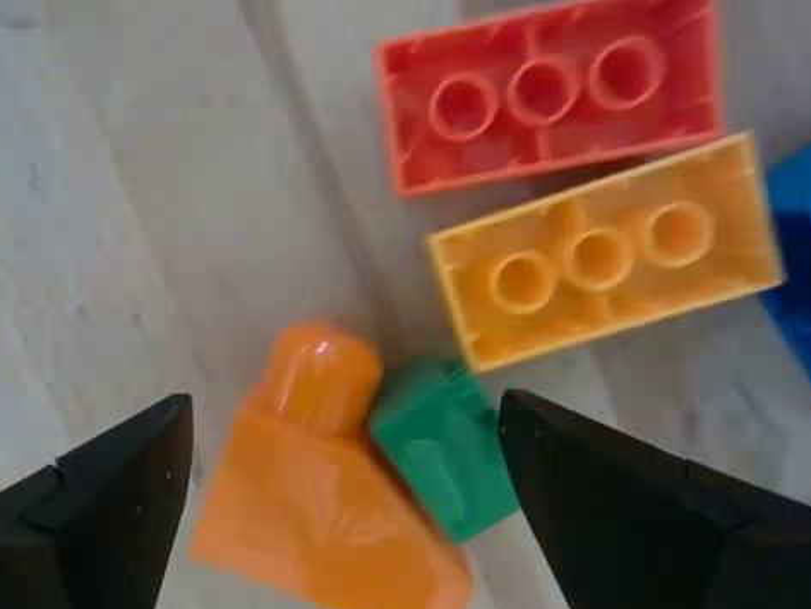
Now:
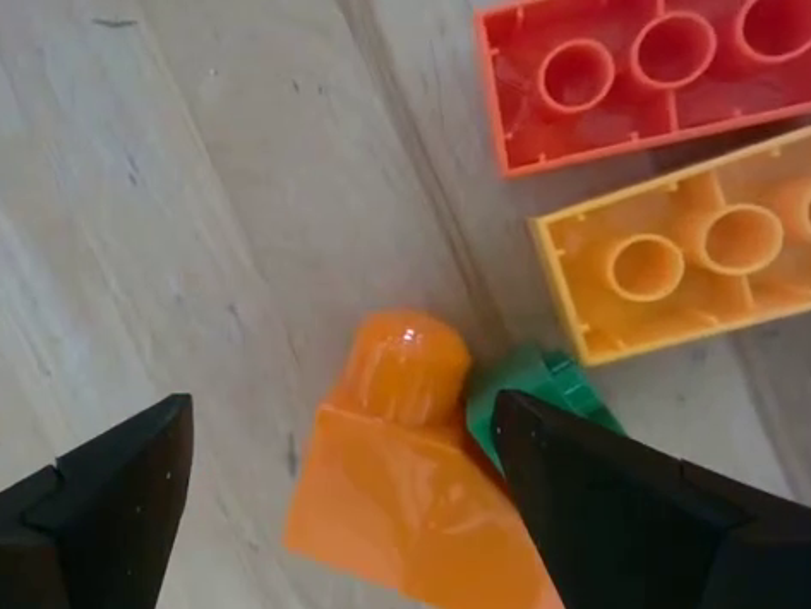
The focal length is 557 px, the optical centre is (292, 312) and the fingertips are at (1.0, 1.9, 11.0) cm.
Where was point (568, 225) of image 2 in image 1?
[457, 242]
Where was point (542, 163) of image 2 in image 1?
[434, 185]
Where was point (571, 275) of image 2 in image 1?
[461, 288]
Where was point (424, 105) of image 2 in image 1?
[329, 125]
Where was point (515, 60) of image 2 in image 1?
[410, 89]
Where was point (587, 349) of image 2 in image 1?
[475, 357]
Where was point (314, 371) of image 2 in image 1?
[221, 383]
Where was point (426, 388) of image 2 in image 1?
[339, 397]
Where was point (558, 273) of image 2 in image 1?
[448, 287]
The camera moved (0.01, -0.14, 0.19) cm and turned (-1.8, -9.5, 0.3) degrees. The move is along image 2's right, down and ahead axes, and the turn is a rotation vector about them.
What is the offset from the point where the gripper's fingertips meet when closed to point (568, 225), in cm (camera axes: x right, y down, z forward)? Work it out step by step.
Same point in image 1: (457, 242)
Lens distortion: small
Without the rotation = (457, 242) rotated by (1.8, 9.5, -0.3) degrees = (564, 218)
Parallax in y = 218 − 225 = -7 px, too small to triangulate
Estimated depth ≈ 9.8 cm
Right of the camera = (x − centre x) × depth / focal length = (568 − 292) × 9.8 / 557 = 4.9 cm
Down from the camera = (y − centre y) × depth / focal length = (225 − 312) × 9.8 / 557 = -1.5 cm
Offset = (right, down, depth) − fingertips = (4.9, -1.5, 9.8) − (1.0, 1.9, 11.0) = (3.9, -3.4, -1.2) cm
If I closed now, would that point be between the fingertips? no
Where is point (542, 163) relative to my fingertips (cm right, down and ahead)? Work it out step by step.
Same point in image 1: (434, 185)
Lens distortion: small
Without the rotation = (434, 185) rotated by (1.8, 9.5, -0.3) degrees = (539, 157)
Parallax in y = 157 − 163 = -6 px, too small to triangulate
Estimated depth ≈ 9.4 cm
Right of the camera = (x − centre x) × depth / focal length = (542 − 292) × 9.4 / 557 = 4.2 cm
Down from the camera = (y − centre y) × depth / focal length = (163 − 312) × 9.4 / 557 = -2.5 cm
Offset = (right, down, depth) − fingertips = (4.2, -2.5, 9.4) − (1.0, 1.9, 11.0) = (3.2, -4.4, -1.6) cm
If I closed now, would that point be between the fingertips? no
